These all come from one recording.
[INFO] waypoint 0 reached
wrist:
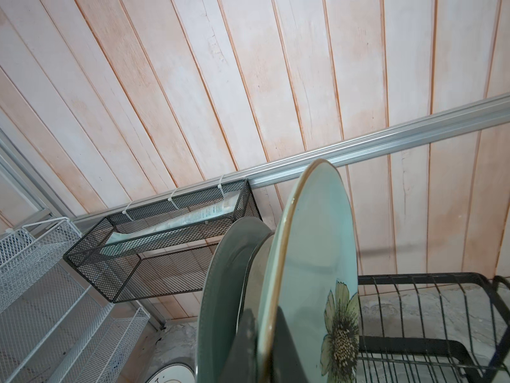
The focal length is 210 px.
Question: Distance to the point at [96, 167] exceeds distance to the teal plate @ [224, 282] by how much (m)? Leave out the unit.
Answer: 0.295

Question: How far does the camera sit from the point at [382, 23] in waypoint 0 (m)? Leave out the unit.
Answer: 0.306

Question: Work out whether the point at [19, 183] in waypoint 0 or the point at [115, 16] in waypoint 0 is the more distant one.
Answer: point at [19, 183] in waypoint 0

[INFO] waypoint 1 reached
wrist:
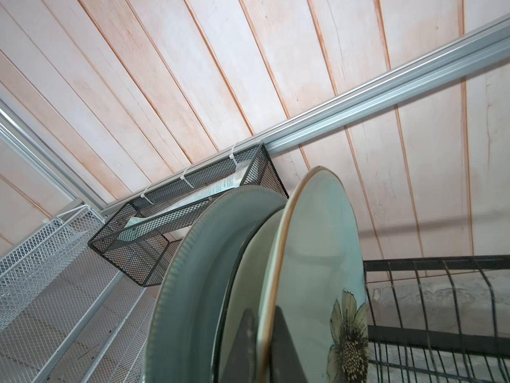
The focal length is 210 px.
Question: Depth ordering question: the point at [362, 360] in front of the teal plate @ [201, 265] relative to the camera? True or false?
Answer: False.

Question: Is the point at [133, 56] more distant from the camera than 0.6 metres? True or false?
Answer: False.

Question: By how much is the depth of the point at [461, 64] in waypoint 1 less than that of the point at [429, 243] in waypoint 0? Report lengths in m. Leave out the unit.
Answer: 0.233

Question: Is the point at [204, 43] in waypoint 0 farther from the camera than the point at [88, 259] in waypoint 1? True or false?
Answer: False.

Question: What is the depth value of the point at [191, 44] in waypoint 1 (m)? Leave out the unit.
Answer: 0.316

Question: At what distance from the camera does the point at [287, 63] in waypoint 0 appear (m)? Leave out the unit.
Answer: 0.345

